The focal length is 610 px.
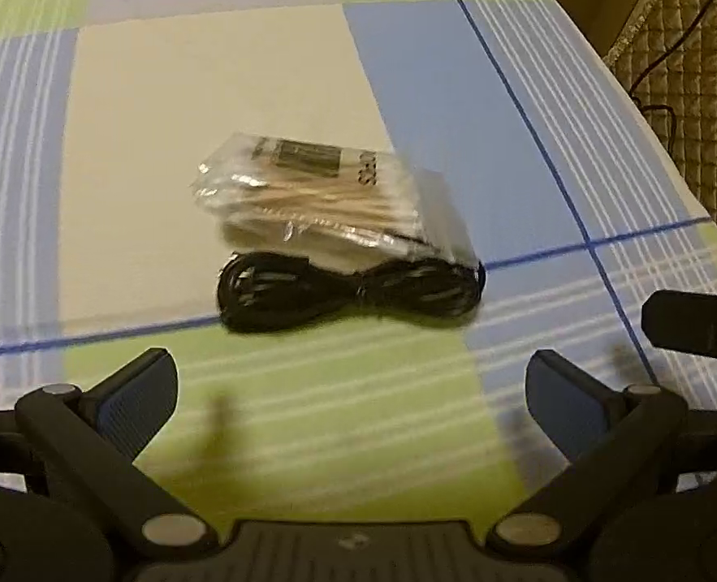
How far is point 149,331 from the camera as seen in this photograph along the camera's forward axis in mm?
210

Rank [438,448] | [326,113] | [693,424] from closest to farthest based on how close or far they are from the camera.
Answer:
1. [693,424]
2. [438,448]
3. [326,113]

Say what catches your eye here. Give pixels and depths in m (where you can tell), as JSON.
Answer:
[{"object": "bundled black cable", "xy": [347, 293]}, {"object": "counter", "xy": [539, 86], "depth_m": 0.308}]

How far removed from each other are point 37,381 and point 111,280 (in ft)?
0.16

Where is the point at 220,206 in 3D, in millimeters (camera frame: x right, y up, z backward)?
(-48, 29, -204)

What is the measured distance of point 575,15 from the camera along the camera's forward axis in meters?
0.79

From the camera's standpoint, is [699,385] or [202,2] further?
[202,2]

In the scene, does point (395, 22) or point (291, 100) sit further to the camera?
point (395, 22)

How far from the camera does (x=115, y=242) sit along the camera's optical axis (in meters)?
0.22

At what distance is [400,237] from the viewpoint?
0.21m

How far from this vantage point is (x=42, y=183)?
0.748ft

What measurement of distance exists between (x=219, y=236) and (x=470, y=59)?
0.569ft

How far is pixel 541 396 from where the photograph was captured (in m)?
0.14

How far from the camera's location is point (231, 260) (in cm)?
20.7

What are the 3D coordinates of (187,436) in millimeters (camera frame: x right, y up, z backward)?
(-57, -50, -196)

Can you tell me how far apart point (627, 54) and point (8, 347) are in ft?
2.71

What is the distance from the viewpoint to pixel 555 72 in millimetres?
317

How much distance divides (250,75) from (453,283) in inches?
5.73
